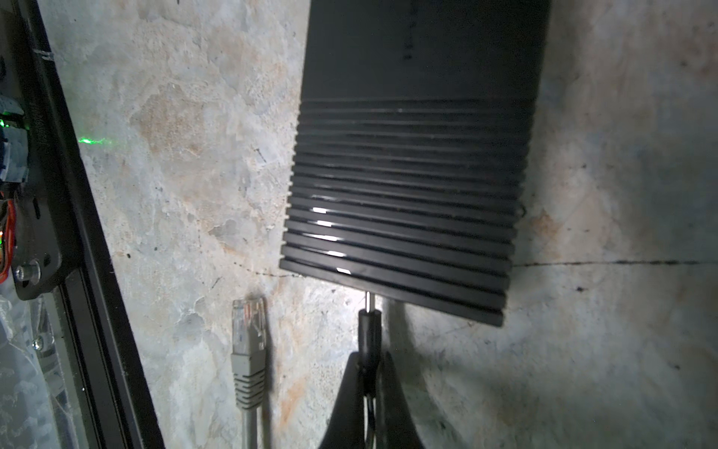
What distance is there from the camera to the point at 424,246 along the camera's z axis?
6.7 centimetres

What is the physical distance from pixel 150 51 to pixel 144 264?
0.116 meters

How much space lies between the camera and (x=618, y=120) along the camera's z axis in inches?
2.86

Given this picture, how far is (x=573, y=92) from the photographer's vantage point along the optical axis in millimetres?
76

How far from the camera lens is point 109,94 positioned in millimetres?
160

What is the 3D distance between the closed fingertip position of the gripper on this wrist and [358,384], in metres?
0.020

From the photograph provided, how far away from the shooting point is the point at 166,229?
14.2cm

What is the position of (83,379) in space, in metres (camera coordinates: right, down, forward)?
(-0.196, 0.102, 0.173)

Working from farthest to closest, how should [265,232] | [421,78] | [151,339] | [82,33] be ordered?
[82,33], [151,339], [265,232], [421,78]

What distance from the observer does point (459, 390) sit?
0.289 feet

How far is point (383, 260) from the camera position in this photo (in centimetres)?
7.1

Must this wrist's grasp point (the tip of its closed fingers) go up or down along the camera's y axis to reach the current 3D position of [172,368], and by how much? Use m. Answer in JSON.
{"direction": "down", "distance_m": 0.027}

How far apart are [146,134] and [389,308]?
0.550 ft

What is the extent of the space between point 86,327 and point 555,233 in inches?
10.67

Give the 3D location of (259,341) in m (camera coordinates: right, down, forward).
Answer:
(-0.050, 0.052, 0.114)

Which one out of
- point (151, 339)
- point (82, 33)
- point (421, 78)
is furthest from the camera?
point (82, 33)

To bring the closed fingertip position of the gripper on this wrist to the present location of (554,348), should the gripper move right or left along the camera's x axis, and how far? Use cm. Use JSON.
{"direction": "right", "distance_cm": 5.8}

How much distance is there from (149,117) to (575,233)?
0.692 feet

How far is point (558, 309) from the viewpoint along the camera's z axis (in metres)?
0.078

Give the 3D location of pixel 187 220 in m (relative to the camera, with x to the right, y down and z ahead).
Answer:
(-0.099, 0.000, 0.136)

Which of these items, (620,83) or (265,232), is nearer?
(620,83)

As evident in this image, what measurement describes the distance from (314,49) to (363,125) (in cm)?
3.0

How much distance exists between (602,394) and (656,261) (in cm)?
3.9

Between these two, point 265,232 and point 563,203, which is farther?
point 265,232

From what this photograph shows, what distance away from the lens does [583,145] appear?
76 mm

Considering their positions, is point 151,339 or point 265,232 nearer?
point 265,232

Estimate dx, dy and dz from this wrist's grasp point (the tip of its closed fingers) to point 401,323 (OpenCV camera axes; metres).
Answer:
(0.013, -0.014, 0.001)
